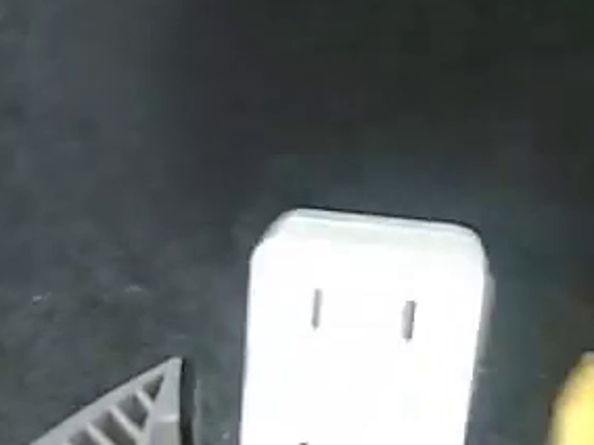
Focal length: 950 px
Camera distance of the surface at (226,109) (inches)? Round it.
5 in.
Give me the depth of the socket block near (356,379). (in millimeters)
124 mm.
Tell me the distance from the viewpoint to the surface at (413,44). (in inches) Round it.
5 in.
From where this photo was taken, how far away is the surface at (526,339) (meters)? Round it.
0.14 m.
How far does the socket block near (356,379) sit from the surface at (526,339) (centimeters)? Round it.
3 cm.
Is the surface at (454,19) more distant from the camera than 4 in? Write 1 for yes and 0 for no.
1
